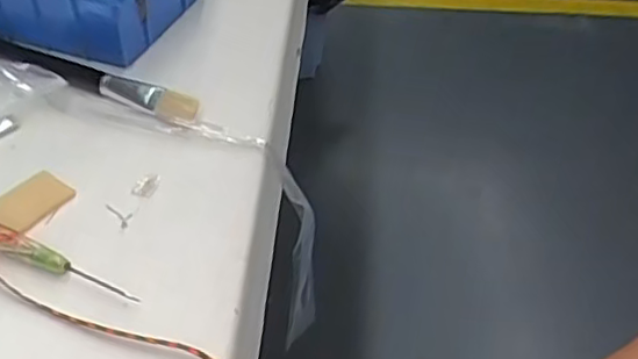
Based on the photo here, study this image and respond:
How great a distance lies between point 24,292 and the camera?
1.267ft

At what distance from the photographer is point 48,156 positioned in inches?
18.54

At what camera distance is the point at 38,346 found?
36.4 cm

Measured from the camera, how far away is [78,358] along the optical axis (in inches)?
14.08

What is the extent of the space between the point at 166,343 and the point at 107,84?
0.23 metres

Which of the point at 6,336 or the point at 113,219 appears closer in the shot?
the point at 6,336

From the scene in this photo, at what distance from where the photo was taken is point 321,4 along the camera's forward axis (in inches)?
72.03

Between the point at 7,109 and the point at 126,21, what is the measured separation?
0.335ft

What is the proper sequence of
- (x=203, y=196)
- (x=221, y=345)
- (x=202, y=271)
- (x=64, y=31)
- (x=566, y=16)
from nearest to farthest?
1. (x=221, y=345)
2. (x=202, y=271)
3. (x=203, y=196)
4. (x=64, y=31)
5. (x=566, y=16)

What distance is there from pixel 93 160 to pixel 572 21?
223.9 cm

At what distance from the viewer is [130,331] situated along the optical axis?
1.197 feet

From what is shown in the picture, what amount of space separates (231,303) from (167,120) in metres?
0.16

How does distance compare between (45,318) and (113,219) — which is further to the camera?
(113,219)

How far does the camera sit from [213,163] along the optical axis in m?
0.47

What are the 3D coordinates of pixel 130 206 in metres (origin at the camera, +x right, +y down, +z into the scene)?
(-0.113, 0.016, 0.435)

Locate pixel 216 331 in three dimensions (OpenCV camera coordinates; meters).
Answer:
(-0.052, 0.078, 0.369)

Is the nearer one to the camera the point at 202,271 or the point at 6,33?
the point at 202,271

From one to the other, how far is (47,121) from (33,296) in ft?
0.50

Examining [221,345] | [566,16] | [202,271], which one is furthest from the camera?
[566,16]

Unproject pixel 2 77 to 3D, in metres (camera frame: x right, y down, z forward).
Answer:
(-0.226, -0.073, 0.516)

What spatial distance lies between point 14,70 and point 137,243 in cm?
19.7

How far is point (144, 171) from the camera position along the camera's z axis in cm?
45.6

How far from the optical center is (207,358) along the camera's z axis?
35.5 cm
